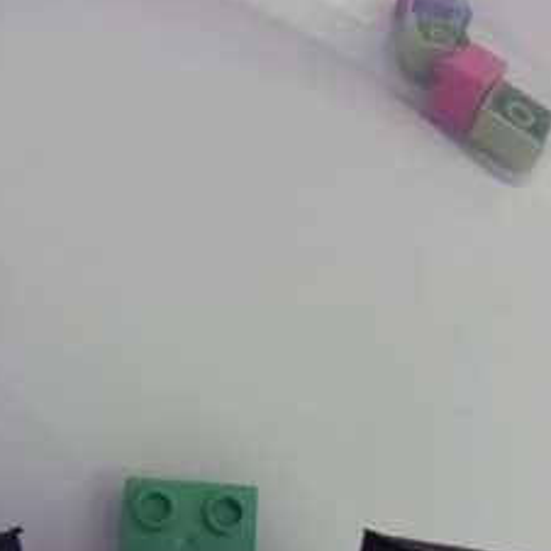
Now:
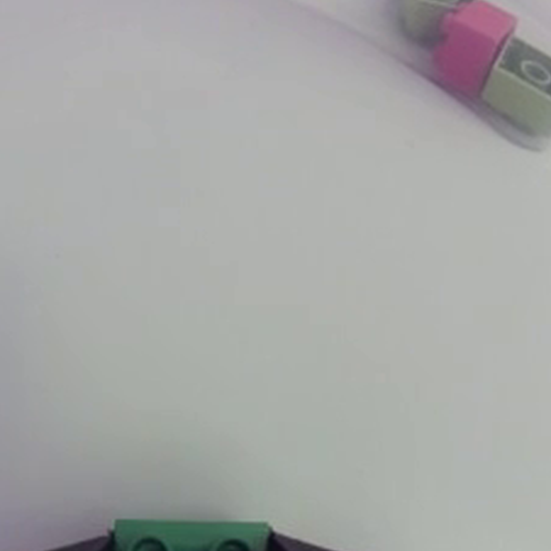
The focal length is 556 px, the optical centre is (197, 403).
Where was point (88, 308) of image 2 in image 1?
[110, 298]
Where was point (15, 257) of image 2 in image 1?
[43, 248]
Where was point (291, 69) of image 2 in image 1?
[297, 97]
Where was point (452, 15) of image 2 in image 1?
[448, 58]
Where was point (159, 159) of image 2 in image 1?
[176, 171]
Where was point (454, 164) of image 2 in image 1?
[439, 193]
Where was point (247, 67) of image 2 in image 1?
[258, 92]
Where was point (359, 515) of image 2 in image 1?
[343, 491]
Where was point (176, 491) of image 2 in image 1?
[184, 462]
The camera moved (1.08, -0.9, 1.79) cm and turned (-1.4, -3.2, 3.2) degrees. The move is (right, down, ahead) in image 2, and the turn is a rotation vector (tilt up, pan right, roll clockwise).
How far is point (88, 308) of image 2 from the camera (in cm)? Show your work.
In image 1: (110, 298)
Lens distortion: small
With the camera's turn undone = (110, 298) rotated by (1.4, 3.2, -3.2) degrees = (135, 289)
Shift in x = 135 - 88 = 47 px
Pixels from centre = 135 - 197 = -62 px
Depth = (focal length * move right - pixels from centre * move ahead) / shift = (556 * 1.08 - (-62) * 1.79) / 47 = (600.48 - (-110.98)) / 47 = 711.46 / 47 = 15.1 cm
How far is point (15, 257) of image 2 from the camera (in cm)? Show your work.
In image 1: (43, 248)
Lens distortion: too large to triangulate
Depth by eye ~ 15.8 cm
